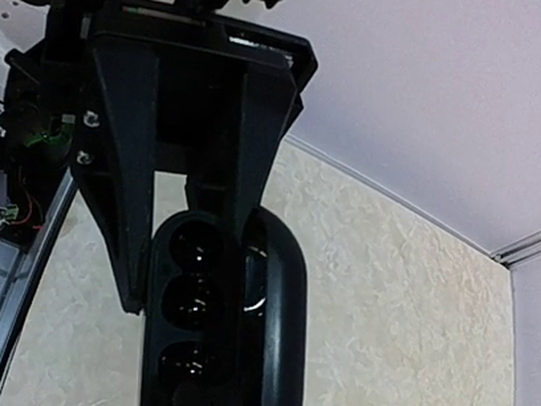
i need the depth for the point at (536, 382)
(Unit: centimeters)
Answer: 61.9 cm.
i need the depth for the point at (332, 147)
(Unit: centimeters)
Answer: 65.3 cm.
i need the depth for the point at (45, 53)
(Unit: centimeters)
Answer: 14.4 cm.
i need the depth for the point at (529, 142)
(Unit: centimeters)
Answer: 56.9 cm.
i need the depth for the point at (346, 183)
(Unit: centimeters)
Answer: 60.0 cm.
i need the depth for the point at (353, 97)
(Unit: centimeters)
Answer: 57.1 cm.
